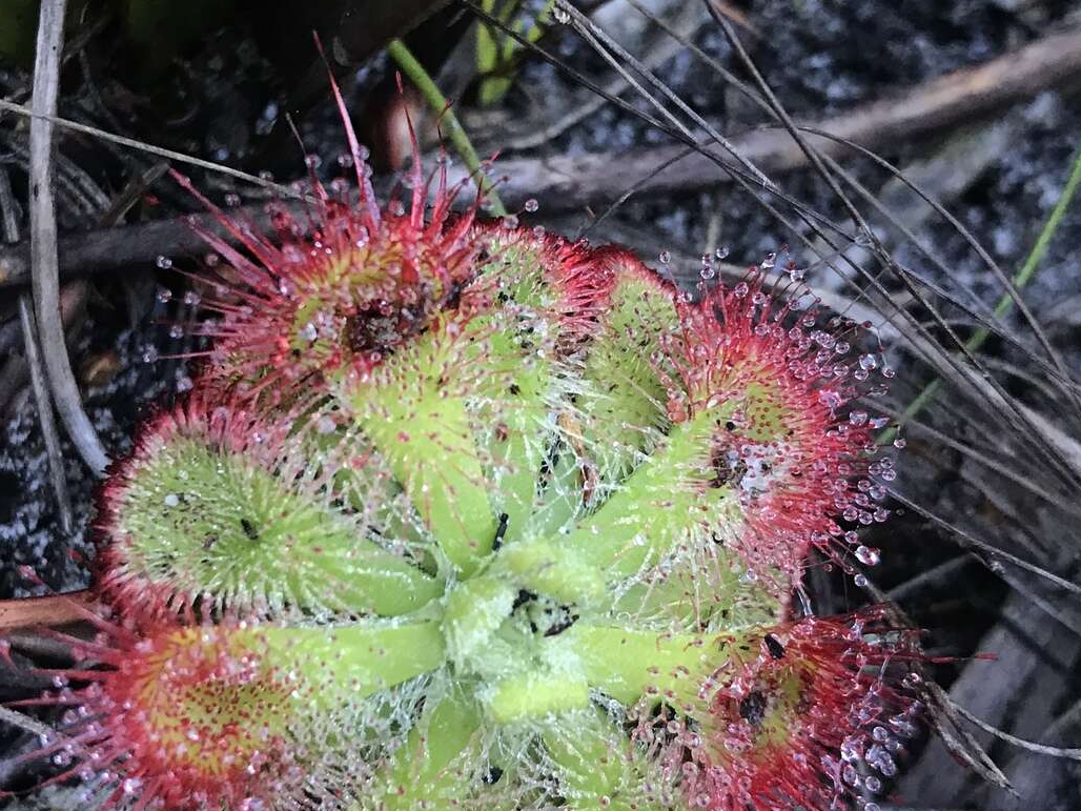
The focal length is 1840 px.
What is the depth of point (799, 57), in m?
0.13
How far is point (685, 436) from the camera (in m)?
0.09
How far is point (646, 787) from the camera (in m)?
0.09
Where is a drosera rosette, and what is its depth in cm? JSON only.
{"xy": [489, 599], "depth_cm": 9.1}
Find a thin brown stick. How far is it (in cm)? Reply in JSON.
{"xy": [823, 135], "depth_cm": 11.5}
